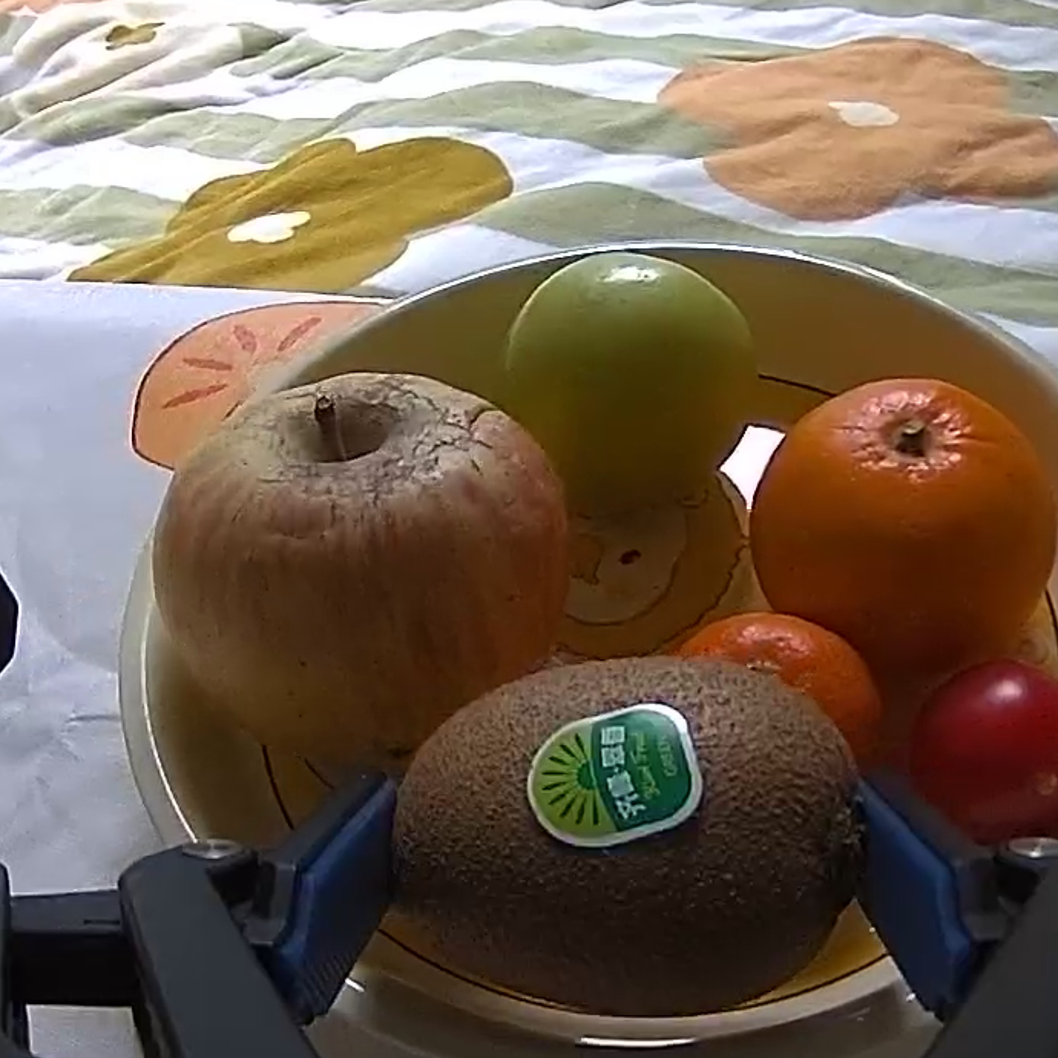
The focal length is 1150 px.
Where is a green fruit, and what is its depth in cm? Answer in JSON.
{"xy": [632, 364], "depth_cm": 22.1}
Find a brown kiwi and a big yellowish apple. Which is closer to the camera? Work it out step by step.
Brown kiwi: at (624, 839), depth ≈ 11.5 cm
Big yellowish apple: at (356, 563), depth ≈ 17.1 cm
Depths: 11.5 < 17.1
Closer to the camera: brown kiwi
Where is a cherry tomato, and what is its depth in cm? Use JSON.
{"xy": [1008, 747], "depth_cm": 17.2}
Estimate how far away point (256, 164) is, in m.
0.802
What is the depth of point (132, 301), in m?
0.342
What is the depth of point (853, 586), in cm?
19.2
